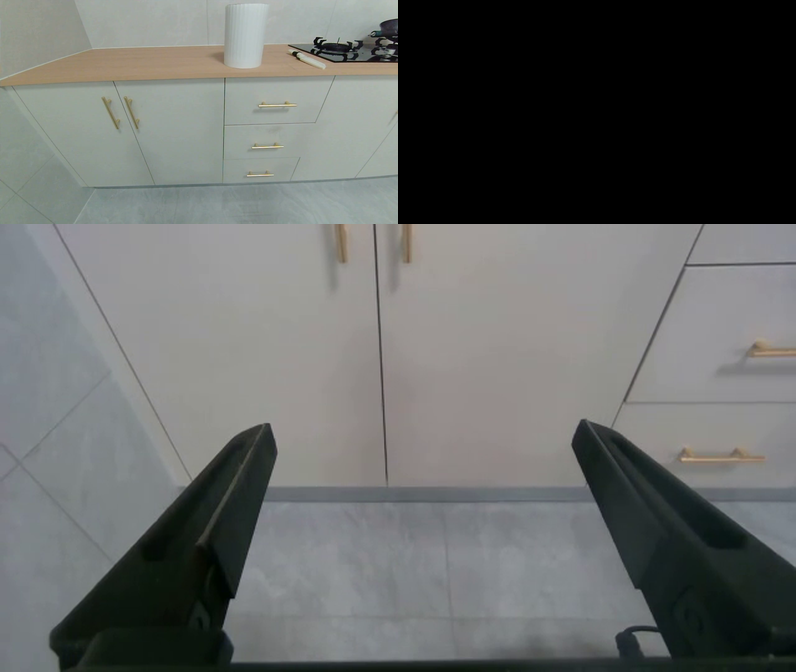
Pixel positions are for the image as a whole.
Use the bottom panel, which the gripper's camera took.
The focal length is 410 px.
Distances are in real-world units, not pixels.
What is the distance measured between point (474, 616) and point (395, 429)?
0.36 meters

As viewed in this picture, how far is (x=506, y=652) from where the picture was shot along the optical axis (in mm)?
674

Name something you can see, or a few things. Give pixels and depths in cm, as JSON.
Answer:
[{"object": "grey floor", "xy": [412, 561], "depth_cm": 79.5}]

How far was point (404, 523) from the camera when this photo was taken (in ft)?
2.80

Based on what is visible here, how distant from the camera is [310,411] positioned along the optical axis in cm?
64.3

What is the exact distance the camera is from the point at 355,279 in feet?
1.63

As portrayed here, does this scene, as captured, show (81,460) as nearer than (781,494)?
Yes

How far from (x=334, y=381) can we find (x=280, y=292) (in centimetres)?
14.7

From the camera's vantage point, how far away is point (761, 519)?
844 mm

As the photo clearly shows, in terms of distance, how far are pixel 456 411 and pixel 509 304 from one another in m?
0.18

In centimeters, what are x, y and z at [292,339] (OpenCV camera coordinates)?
(-14.2, -15.3, 55.2)

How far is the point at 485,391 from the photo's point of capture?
2.024 feet

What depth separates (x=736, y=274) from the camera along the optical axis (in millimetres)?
491

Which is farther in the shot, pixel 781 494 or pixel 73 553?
pixel 781 494

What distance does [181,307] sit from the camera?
520 mm

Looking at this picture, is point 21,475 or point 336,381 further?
point 336,381

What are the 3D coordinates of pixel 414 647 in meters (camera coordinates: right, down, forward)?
(0.032, 0.332, 0.678)

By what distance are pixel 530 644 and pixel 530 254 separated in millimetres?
600
